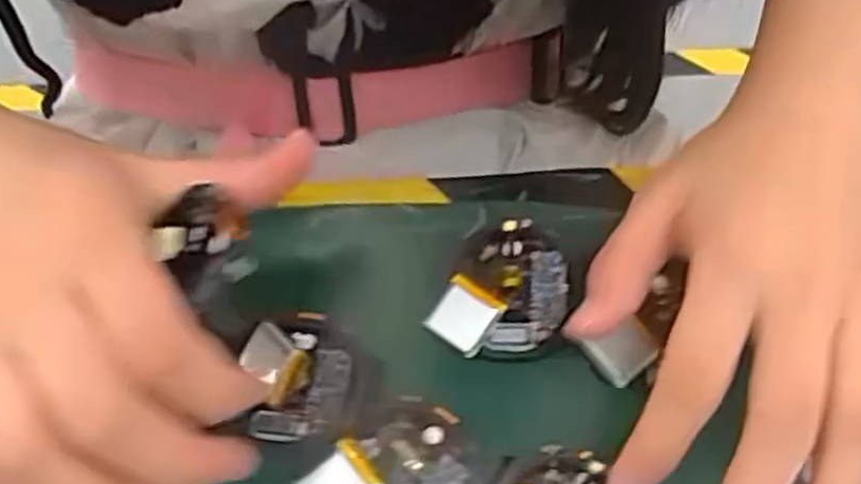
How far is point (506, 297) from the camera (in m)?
0.287
